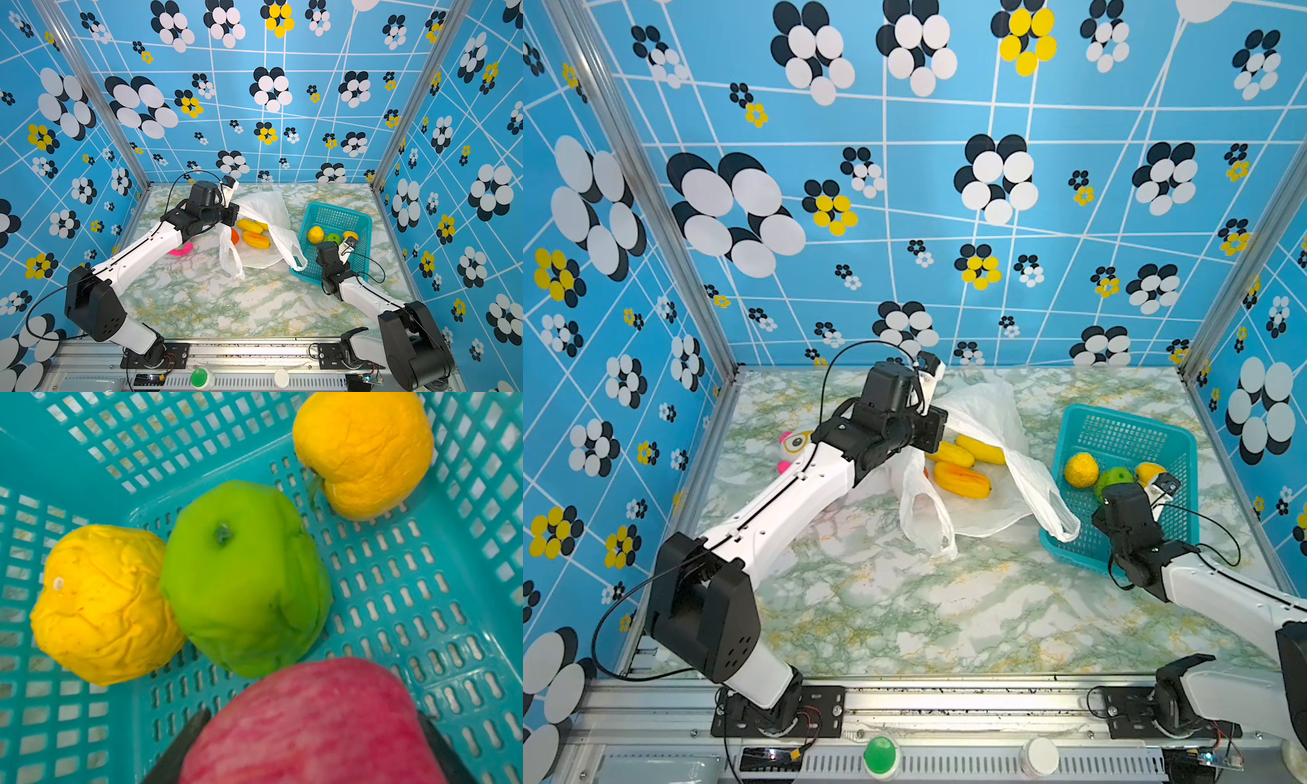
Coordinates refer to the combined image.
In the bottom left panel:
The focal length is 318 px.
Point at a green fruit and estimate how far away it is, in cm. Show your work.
Position in the image: (246, 581)
Edge pixels: (176, 620), (315, 541)
Span in the image = sqrt((315 - 176)^2 + (620 - 541)^2) = 160 px
Actual span ≈ 5.7 cm
Depth = focal length * actual span / span in the image = 318 * 5.7 / 160 = 11.3 cm
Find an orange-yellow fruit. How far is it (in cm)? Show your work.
Position in the image: (365, 441)
Edge pixels: (317, 474), (421, 403)
Span in the image = sqrt((421 - 317)^2 + (474 - 403)^2) = 126 px
Actual span ≈ 5.0 cm
Depth = focal length * actual span / span in the image = 318 * 5.0 / 126 = 12.6 cm
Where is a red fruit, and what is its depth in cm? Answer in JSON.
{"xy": [315, 764], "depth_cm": 5.9}
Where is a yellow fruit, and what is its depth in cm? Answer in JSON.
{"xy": [105, 605], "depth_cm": 12.7}
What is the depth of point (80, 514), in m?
0.200
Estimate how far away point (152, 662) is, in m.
0.145
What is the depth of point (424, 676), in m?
0.140
